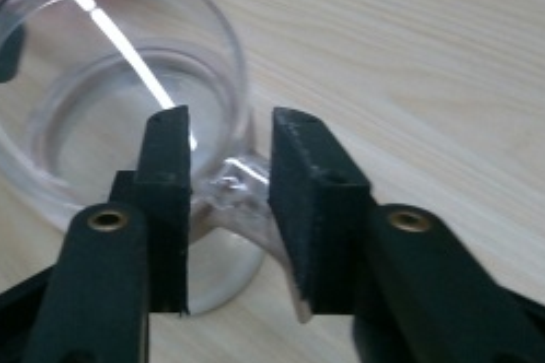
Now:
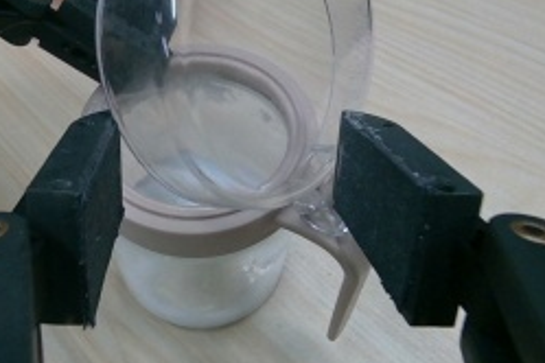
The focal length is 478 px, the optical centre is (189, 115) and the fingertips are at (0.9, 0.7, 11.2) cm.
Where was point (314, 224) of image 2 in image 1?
[237, 216]
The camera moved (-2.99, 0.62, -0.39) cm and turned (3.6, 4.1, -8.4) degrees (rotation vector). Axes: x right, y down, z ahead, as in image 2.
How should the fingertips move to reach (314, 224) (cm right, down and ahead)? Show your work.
Match in image 1: (237, 216)
Lens distortion: small
Corrected for the turn = (237, 216) rotated by (-3.6, -4.1, 8.4) degrees = (186, 251)
Shift in x = 186 - 314 = -128 px
Pixels from centre = 186 - 189 = -3 px
Depth = (focal length * move right - pixels from centre * move ahead) / shift = (478 * (-2.99) - (-3) * (-0.39)) / (-128) = (-1429.22 - 1.17) / (-128) = -1430.39 / (-128) = 11.2 cm
Right of the camera = (x - centre x) * depth / focal length = (314 - 189) * 11.2 / 478 = 2.9 cm
Down from the camera = (y - centre y) * depth / focal length = (224 - 115) * 11.2 / 478 = 2.6 cm
Offset = (right, down, depth) - fingertips = (2.9, 2.6, 11.2) - (0.9, 0.7, 11.2) = (2.0, 1.9, 0.0) cm
Would the fingertips close on that exact spot? maybe
